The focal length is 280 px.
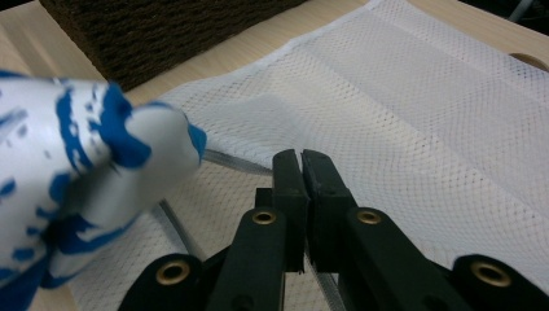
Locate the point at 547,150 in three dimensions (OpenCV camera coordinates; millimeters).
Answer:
(253, -5, 258)

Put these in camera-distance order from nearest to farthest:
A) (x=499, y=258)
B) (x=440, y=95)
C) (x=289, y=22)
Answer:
(x=499, y=258) → (x=440, y=95) → (x=289, y=22)

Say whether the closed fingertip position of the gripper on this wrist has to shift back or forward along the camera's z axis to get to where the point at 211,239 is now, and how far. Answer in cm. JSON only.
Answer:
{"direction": "forward", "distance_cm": 9.9}

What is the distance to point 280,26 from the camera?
0.36 m

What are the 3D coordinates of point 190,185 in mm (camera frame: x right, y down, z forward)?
(-68, 25, 234)

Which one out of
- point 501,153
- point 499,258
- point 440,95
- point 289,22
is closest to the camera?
point 499,258

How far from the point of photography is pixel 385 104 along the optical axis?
0.938 feet

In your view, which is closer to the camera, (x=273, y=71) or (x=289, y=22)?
(x=273, y=71)

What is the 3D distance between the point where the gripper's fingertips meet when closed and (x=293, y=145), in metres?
0.14

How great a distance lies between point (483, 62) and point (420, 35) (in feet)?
0.26

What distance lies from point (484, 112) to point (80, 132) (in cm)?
33.9

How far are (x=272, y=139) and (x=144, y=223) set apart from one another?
125 mm

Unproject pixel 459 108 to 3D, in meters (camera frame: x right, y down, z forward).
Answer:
(0.190, -0.049, 0.285)

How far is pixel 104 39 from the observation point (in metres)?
0.25

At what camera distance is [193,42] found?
317 millimetres

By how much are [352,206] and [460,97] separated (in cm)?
28.7

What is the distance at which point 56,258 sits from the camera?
0.11 metres

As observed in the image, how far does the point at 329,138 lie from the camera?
262 millimetres

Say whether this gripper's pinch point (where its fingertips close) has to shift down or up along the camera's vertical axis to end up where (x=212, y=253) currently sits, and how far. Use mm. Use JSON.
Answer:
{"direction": "down", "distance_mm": 63}

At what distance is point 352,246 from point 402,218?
0.572 feet

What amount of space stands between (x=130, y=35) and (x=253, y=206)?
0.658 feet

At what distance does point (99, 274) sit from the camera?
198 mm

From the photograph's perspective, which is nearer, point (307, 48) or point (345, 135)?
point (345, 135)

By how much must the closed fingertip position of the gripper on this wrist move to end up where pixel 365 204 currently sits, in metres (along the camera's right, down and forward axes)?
(0.065, 0.030, 0.114)

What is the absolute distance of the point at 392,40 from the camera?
0.34m

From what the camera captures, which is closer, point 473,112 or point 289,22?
point 473,112

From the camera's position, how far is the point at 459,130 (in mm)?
270
